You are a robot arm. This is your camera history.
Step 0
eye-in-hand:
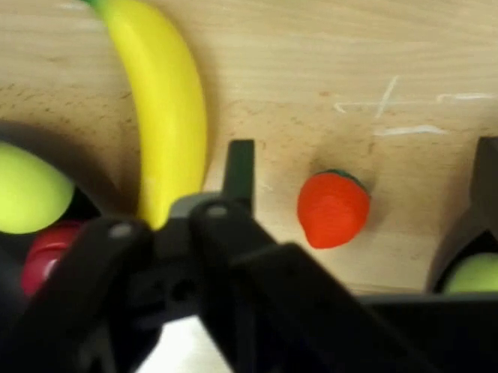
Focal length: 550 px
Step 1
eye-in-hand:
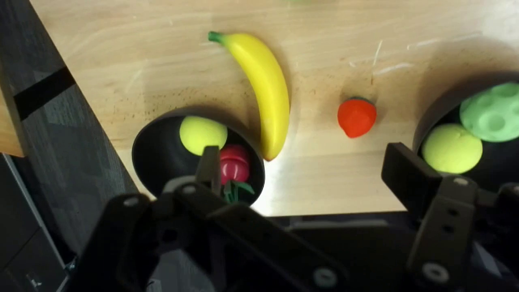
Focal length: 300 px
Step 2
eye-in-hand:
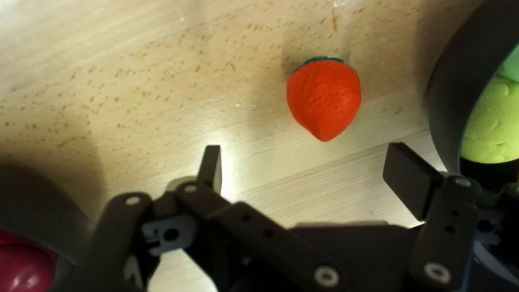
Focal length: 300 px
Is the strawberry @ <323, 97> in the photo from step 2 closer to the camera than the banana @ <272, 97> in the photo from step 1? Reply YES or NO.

YES

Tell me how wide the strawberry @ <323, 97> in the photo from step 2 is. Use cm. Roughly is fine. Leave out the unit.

4

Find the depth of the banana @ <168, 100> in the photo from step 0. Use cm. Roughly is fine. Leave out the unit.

31

